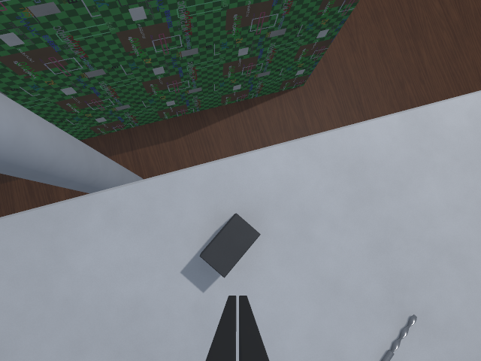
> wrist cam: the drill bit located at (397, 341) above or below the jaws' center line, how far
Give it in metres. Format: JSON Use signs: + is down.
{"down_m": 0.115}
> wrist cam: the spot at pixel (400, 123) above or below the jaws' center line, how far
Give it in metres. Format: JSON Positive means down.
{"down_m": -0.042}
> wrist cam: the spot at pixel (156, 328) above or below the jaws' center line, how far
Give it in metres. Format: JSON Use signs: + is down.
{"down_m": 0.098}
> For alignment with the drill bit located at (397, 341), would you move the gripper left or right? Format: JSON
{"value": "right"}
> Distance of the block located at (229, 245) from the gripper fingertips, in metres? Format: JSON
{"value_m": 0.105}
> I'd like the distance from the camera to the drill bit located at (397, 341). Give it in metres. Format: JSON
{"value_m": 0.249}
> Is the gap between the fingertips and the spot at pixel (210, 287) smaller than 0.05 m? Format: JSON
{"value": false}
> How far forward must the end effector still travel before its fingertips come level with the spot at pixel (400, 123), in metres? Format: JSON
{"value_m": 0.176}
